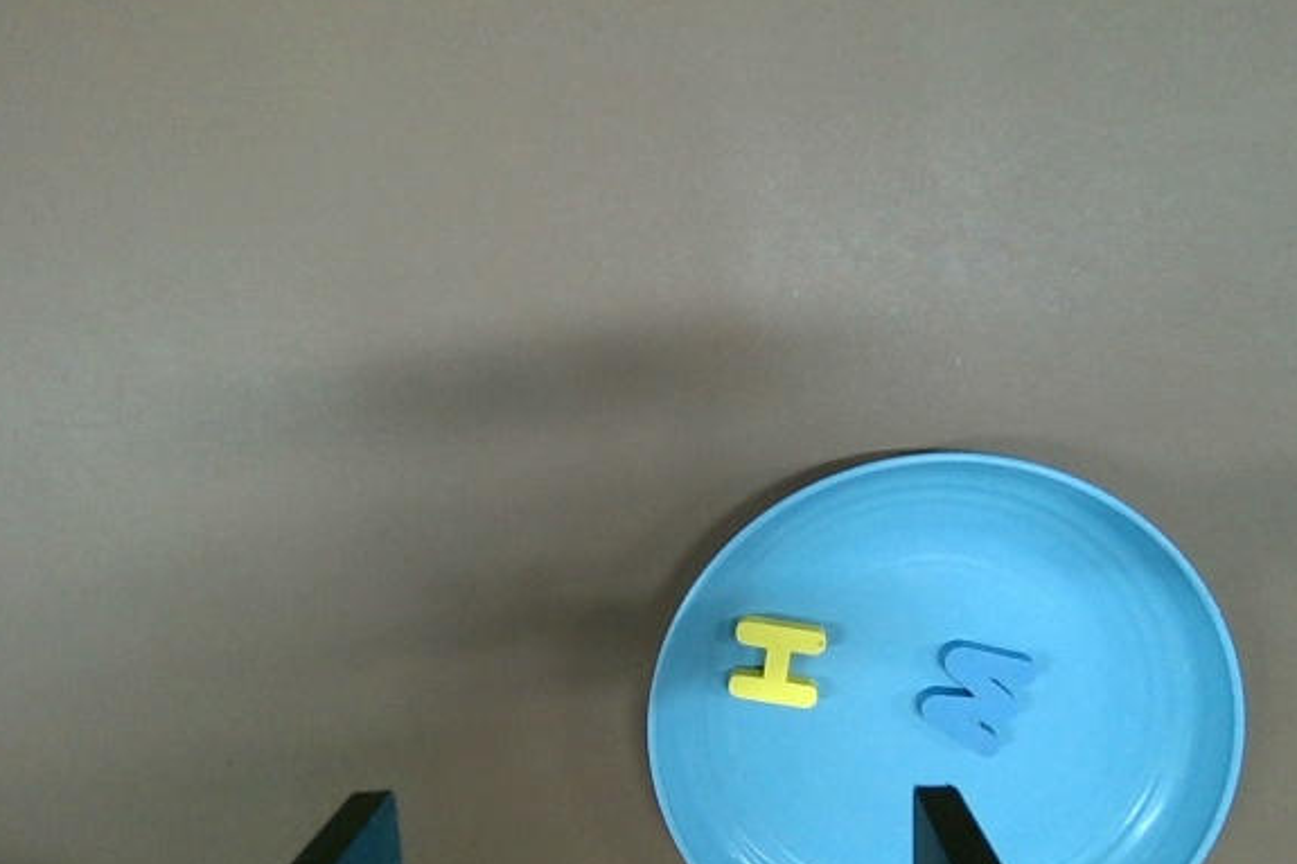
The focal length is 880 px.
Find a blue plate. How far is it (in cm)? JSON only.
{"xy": [1029, 653], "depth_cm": 30.4}
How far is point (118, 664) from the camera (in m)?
0.336
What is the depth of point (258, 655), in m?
0.331
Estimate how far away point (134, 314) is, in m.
0.311
